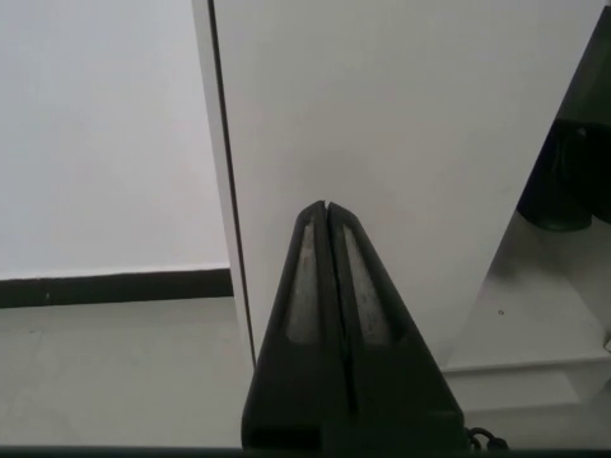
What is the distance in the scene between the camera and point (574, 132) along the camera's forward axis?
1.393 ft

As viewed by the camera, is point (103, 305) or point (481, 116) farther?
point (103, 305)

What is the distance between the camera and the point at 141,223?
1.871 feet

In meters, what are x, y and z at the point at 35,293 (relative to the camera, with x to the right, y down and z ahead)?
(-0.412, 0.098, 0.624)

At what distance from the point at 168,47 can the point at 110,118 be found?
0.361 feet

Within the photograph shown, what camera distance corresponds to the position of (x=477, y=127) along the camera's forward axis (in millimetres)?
256

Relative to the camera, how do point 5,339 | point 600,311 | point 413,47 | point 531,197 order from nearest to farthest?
point 413,47 < point 531,197 < point 600,311 < point 5,339

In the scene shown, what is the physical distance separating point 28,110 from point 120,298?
0.305 metres

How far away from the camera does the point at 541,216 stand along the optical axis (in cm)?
36.1

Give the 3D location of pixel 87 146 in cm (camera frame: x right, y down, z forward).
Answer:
(-25.9, -9.7, 49.0)

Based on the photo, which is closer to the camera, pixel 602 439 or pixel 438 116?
pixel 438 116

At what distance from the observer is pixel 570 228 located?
1.165 ft

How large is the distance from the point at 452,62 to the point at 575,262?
42.2 centimetres

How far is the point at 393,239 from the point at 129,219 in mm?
397

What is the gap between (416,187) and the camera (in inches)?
11.00

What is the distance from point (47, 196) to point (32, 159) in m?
0.054

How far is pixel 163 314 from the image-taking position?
63.6 centimetres

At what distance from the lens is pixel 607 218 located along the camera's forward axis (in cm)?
36.8

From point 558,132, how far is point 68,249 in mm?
626

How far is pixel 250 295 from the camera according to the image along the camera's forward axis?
321 mm

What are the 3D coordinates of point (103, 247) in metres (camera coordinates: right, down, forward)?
(-0.288, 0.026, 0.591)

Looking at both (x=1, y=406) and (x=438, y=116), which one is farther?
(x=1, y=406)

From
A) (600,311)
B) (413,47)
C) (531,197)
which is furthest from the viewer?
(600,311)
